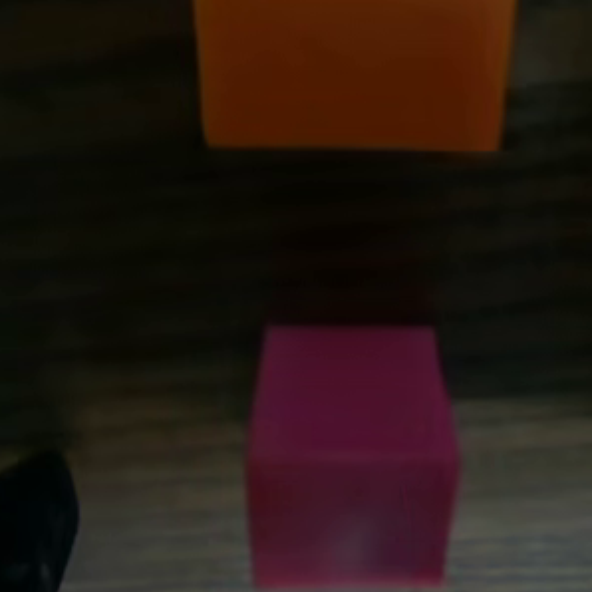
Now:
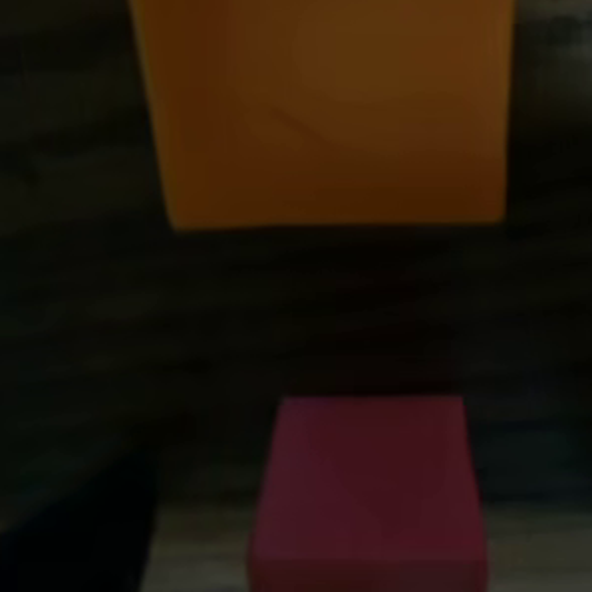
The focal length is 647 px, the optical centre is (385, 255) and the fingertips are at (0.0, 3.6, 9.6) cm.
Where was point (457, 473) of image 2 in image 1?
[436, 393]
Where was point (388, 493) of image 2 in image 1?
[372, 409]
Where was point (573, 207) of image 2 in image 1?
[545, 157]
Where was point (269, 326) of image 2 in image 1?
[257, 259]
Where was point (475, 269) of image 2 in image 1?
[457, 208]
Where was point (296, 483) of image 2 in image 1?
[284, 400]
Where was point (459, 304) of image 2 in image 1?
[441, 241]
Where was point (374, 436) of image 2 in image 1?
[356, 361]
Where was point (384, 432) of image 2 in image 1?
[365, 358]
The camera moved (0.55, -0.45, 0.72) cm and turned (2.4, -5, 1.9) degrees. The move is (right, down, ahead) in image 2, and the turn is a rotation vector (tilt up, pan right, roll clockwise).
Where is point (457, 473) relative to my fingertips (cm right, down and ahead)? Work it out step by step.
Match in image 1: (436, 393)
Lens distortion: small
Corrected for the turn = (436, 393) rotated by (-2.4, 5, -1.9) degrees = (499, 421)
Parallax in y = 421 - 473 = -52 px
Pixels from centre = 421 - 255 = 166 px
Depth = (focal length * move down - pixels from centre * move ahead) / parallax = (647 * (-0.45) - 166 * 0.72) / (-52) = (-291.15 - 119.52) / (-52) = -410.67 / (-52) = 7.9 cm
Right of the camera = (x - centre x) * depth / focal length = (457 - 385) * 7.9 / 647 = 0.9 cm
Down from the camera = (y - centre y) * depth / focal length = (473 - 255) * 7.9 / 647 = 2.7 cm
Offset = (right, down, depth) - fingertips = (0.9, 2.7, 7.9) - (0.0, 3.6, 9.6) = (0.9, -0.9, -1.7) cm
Is that point where the fingertips would close? maybe
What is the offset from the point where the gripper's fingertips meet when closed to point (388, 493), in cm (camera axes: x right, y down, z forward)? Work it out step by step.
Match in image 1: (372, 409)
Lens distortion: small
Corrected for the turn = (372, 409) rotated by (-2.4, 5, -1.9) degrees = (434, 438)
Parallax in y = 438 - 493 = -55 px
Pixels from centre = 438 - 255 = 183 px
Depth = (focal length * move down - pixels from centre * move ahead) / parallax = (647 * (-0.45) - 183 * 0.72) / (-55) = (-291.15 - 131.76) / (-55) = -422.91 / (-55) = 7.7 cm
Right of the camera = (x - centre x) * depth / focal length = (388 - 385) * 7.7 / 647 = 0.0 cm
Down from the camera = (y - centre y) * depth / focal length = (493 - 255) * 7.7 / 647 = 2.8 cm
Offset = (right, down, depth) - fingertips = (0.0, 2.8, 7.7) - (0.0, 3.6, 9.6) = (0.0, -0.8, -1.9) cm
Is that point where the fingertips would close? maybe
